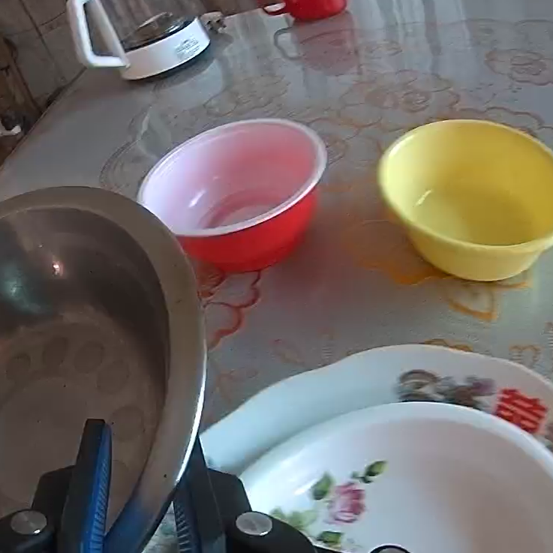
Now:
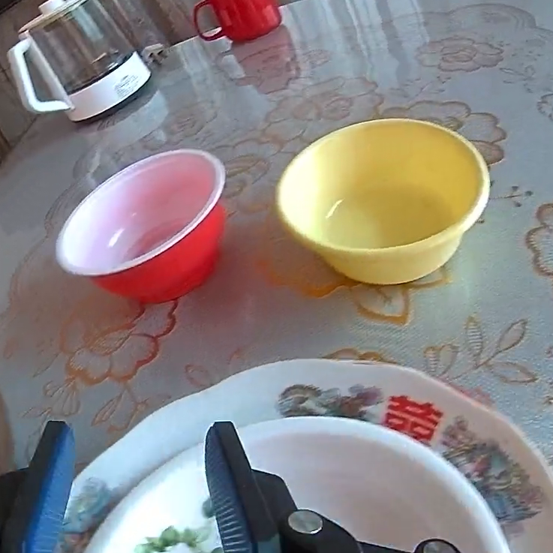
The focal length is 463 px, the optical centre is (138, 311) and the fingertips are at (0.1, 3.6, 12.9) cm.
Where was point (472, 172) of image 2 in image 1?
out of view
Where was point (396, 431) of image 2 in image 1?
[508, 422]
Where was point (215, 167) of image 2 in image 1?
[313, 141]
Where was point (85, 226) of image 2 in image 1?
[165, 184]
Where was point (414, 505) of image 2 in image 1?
[521, 493]
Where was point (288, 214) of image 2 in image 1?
[392, 198]
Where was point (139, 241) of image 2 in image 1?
[218, 205]
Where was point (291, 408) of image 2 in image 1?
[409, 392]
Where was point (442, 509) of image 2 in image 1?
[546, 498]
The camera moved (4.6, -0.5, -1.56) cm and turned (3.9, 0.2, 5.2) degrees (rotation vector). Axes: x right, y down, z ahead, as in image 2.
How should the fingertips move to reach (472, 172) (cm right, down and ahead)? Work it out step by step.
Same point in image 1: out of view, so can't triangulate
Depth by eye ≈ 17.9 cm
Right of the camera ≈ 16.8 cm
Down from the camera ≈ -7.0 cm
Offset = (right, down, depth) - fingertips = (16.8, -7.0, 17.9) - (0.1, 3.6, 12.9) = (16.7, -10.6, 5.0) cm
Between the fingers? no
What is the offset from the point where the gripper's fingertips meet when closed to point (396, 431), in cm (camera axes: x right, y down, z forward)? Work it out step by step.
Same point in image 1: (508, 422)
Lens distortion: too large to triangulate
Depth by eye ≈ 13.7 cm
Right of the camera ≈ 8.9 cm
Down from the camera ≈ 4.1 cm
Offset = (right, down, depth) - fingertips = (8.9, 4.1, 13.7) - (0.1, 3.6, 12.9) = (8.8, 0.5, 0.8) cm
Between the fingers? no
